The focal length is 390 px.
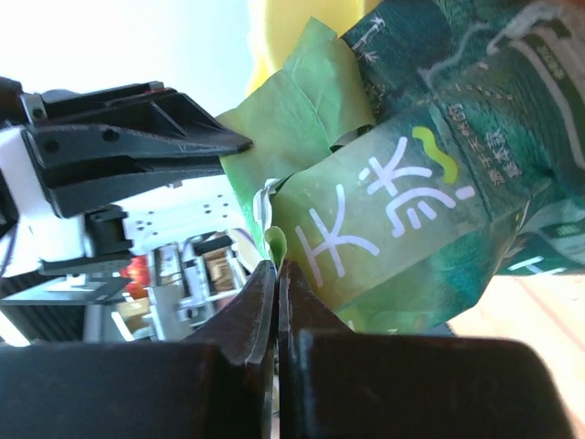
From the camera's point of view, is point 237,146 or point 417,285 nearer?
point 417,285

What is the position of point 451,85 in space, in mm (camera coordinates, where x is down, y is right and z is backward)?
(-47, 56, -140)

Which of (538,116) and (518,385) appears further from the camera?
(538,116)

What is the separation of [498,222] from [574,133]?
38mm

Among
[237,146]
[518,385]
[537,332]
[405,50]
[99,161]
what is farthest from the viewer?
[537,332]

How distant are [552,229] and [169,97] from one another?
0.761 feet

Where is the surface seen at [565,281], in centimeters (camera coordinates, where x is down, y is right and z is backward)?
(4.1, 18.2, -26.6)

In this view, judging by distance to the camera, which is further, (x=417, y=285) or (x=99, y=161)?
(x=99, y=161)

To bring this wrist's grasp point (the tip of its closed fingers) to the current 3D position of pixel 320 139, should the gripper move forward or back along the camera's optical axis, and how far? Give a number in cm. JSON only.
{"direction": "forward", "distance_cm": 4.4}

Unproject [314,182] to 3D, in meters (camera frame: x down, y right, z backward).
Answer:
(-0.014, 0.009, -0.154)

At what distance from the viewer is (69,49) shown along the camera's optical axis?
2.293 feet

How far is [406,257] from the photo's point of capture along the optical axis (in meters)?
0.13

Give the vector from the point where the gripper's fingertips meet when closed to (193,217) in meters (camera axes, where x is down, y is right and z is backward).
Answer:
(-0.021, -0.143, -0.459)

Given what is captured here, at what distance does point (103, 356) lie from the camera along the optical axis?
0.03 meters

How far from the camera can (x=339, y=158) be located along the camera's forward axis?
15.3 cm

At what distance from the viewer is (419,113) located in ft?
0.46

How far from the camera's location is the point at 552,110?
0.13 m

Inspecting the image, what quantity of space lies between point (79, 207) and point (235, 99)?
0.67 metres

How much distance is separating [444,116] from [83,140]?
19.5 cm

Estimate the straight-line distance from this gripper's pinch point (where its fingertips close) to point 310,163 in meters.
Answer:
0.07

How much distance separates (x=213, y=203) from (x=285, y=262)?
0.50 metres

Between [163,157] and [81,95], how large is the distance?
0.07 meters

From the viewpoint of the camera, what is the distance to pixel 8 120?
264 mm

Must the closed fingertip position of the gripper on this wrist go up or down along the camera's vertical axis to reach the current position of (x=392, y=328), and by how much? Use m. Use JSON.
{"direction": "down", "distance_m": 0.025}

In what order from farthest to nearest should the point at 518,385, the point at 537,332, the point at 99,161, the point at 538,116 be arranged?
the point at 537,332 → the point at 99,161 → the point at 538,116 → the point at 518,385

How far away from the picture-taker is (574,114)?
0.13 meters

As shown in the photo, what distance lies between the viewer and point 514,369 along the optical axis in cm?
3.3
